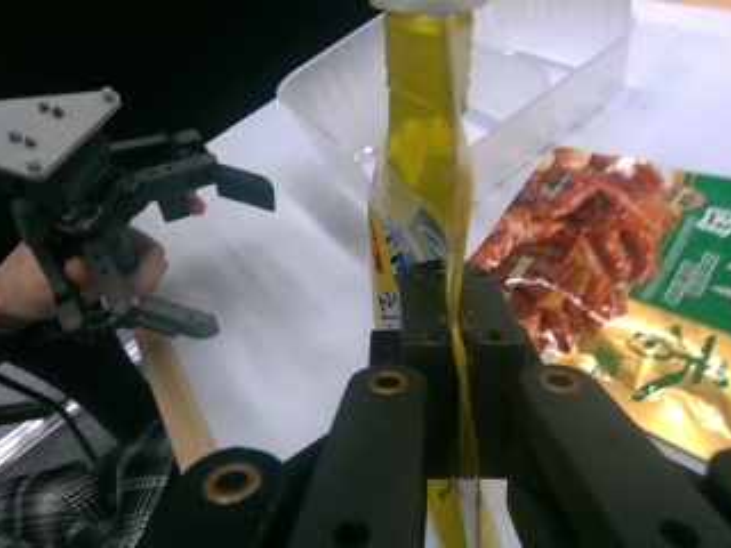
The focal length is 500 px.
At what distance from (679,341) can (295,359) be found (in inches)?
8.66

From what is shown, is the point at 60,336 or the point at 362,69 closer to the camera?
the point at 362,69

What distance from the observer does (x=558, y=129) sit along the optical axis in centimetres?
34.5

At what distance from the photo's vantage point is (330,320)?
335 millimetres

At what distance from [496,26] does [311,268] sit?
11.13 inches

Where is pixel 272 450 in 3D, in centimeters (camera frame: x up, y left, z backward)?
(-10.3, 5.3, -29.0)

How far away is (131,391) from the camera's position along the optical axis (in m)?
0.533

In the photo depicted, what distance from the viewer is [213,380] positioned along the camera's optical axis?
34.1cm

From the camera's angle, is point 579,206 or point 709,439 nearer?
point 709,439

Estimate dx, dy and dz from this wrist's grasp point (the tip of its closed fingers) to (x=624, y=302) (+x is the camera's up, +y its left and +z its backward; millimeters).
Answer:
(-6, -118, -136)

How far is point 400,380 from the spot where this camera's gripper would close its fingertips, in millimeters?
42

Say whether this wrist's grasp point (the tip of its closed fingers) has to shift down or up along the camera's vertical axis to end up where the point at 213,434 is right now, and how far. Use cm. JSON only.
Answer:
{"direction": "down", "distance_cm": 9.2}

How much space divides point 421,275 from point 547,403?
0.042 m

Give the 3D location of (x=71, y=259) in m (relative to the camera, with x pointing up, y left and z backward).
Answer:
(0.008, 0.159, -0.280)

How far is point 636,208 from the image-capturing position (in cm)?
27.8

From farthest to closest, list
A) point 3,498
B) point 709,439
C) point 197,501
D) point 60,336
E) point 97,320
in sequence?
point 60,336 > point 3,498 > point 97,320 > point 709,439 > point 197,501

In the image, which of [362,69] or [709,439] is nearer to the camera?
[709,439]

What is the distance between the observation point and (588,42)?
1.251 feet

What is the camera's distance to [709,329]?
223mm

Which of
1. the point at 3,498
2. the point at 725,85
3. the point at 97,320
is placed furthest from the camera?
the point at 3,498

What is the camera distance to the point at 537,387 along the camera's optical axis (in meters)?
0.068

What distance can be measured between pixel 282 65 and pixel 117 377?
0.712m

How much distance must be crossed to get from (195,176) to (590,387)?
29.3cm

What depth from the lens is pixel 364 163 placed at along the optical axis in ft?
1.398

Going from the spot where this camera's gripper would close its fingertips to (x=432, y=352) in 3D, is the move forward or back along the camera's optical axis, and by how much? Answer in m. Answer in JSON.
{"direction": "back", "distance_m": 0.033}

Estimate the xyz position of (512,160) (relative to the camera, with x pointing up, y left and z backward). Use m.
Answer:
(0.079, -0.103, -0.340)

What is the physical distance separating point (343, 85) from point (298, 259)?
14.2 cm
